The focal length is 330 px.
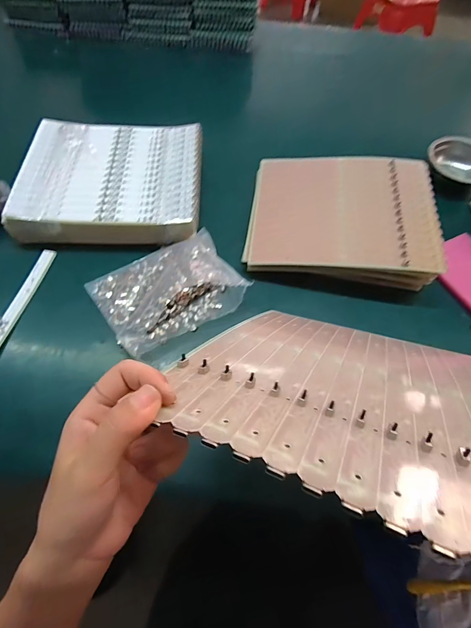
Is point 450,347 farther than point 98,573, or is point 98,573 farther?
point 450,347

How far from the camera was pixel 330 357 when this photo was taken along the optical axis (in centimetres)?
27.0

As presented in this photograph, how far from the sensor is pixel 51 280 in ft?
1.676

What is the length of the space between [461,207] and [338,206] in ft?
0.969

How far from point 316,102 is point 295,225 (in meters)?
1.094

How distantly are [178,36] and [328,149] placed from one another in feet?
2.512

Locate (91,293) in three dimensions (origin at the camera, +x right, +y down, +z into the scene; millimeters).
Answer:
(-218, -26, 492)

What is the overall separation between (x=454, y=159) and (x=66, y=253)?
2.555 feet

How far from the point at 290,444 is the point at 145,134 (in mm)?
665

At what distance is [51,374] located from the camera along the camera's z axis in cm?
43.3

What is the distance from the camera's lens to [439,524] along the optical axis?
126 mm

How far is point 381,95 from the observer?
1.429 m

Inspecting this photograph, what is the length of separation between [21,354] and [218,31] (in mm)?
978

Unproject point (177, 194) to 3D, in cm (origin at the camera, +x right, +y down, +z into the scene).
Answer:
(-9.5, -18.7, 55.2)

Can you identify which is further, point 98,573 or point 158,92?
point 158,92

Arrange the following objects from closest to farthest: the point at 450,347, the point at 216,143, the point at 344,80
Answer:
the point at 450,347 → the point at 216,143 → the point at 344,80

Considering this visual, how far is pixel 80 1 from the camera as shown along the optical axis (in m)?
0.898

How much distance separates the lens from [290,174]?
23.93 inches

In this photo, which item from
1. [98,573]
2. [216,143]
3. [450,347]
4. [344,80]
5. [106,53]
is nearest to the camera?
[98,573]

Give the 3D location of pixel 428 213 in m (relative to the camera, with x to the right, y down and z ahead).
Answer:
(0.313, -0.156, 0.557)

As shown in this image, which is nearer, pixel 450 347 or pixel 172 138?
pixel 450 347

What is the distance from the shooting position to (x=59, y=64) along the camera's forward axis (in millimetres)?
984

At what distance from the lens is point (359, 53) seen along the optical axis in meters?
1.336
